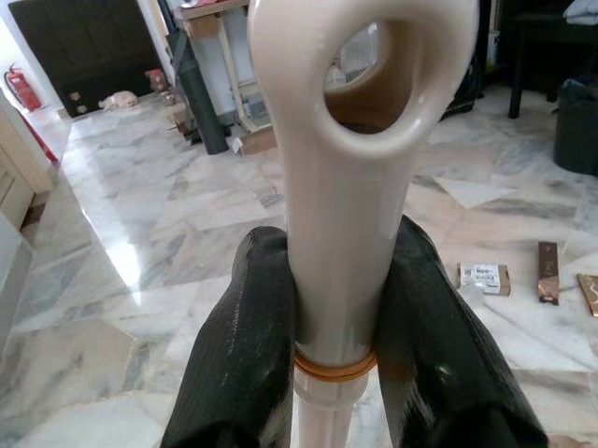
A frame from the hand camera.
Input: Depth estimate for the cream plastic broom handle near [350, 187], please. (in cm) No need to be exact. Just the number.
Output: 6
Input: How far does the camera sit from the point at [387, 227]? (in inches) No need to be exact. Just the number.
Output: 3
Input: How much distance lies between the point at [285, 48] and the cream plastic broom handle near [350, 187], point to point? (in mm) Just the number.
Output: 32
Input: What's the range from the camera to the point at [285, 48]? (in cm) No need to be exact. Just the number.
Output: 7
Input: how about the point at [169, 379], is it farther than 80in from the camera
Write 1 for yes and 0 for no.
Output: 0
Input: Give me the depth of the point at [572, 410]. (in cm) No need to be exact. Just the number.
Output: 77
